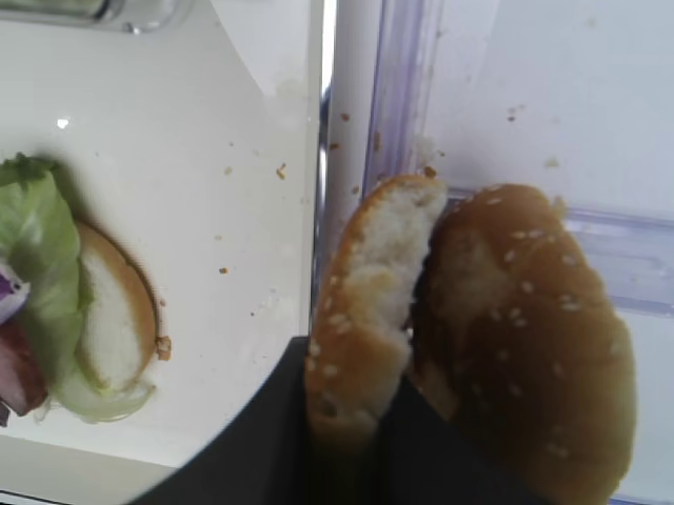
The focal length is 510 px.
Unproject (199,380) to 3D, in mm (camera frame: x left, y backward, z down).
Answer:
(62, -229, 64)

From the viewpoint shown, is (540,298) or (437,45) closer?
(540,298)

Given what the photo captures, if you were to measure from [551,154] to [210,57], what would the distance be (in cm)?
11.1

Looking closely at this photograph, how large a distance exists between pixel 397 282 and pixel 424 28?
93 millimetres

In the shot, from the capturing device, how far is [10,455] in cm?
26.4

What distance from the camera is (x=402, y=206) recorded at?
9.5cm

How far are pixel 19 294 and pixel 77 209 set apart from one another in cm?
4.7

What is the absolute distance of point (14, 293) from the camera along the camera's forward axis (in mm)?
157

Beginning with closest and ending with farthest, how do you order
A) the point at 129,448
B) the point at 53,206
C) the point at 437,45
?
the point at 437,45 < the point at 53,206 < the point at 129,448

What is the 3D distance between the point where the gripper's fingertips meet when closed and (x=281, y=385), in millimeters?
29

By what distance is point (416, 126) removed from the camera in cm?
16.4

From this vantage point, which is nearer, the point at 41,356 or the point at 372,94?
the point at 372,94

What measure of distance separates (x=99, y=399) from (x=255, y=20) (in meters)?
0.162

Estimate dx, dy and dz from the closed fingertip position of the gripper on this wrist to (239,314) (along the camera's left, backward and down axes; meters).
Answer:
(0.040, -0.089, -0.002)

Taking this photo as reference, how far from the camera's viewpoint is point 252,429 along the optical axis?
79 millimetres

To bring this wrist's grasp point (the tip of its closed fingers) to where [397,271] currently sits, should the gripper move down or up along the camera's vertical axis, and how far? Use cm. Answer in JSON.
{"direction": "up", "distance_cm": 2.7}

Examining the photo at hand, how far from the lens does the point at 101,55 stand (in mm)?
166

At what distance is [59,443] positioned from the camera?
0.267 meters

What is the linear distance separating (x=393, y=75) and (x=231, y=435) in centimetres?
11.7

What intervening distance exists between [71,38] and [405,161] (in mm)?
114

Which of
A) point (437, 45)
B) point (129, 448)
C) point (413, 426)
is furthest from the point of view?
point (129, 448)

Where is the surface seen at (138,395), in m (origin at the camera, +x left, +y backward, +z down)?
(0.089, -0.229, 0.070)

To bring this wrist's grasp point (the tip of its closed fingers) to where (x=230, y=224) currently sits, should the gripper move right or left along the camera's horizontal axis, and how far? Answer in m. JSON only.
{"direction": "left", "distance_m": 0.040}

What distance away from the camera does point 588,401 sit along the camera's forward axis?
8.9 centimetres

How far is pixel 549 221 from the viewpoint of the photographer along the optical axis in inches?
4.35

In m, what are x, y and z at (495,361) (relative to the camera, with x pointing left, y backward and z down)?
(-0.029, -0.096, 0.023)

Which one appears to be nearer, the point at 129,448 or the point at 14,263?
the point at 14,263
